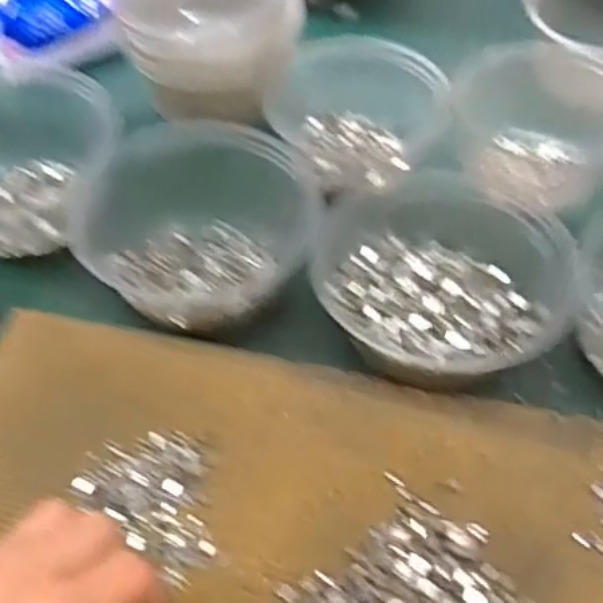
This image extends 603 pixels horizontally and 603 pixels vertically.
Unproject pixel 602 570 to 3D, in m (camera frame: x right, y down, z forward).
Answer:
(0.139, 0.125, 0.336)

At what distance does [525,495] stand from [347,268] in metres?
0.153

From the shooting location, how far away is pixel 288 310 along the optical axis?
17.02 inches

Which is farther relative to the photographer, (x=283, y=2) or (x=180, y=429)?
(x=283, y=2)

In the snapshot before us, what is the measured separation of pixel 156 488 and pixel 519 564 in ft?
0.583

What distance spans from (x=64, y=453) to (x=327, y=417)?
140 mm

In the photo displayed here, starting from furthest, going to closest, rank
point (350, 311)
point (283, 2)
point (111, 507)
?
1. point (283, 2)
2. point (350, 311)
3. point (111, 507)

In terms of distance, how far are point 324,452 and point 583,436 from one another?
0.443 ft

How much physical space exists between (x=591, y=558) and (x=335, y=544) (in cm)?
12.0

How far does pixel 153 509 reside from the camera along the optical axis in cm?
35.3

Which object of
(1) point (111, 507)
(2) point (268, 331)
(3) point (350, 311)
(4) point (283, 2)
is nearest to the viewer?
(1) point (111, 507)

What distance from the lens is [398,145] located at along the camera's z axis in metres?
0.527

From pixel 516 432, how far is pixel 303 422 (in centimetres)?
11.2

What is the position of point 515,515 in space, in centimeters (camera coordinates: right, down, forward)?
(10.4, 10.5, 35.6)

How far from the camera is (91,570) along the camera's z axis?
282mm

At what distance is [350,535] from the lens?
1.144ft

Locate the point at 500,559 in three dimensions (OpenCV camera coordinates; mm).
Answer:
(94, 121, 340)

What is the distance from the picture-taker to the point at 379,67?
0.522 metres

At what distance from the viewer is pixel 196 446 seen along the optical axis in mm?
378

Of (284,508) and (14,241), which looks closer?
(284,508)

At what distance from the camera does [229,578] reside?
1.090ft

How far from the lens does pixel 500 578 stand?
1.094 feet

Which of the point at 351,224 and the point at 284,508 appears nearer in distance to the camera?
the point at 284,508
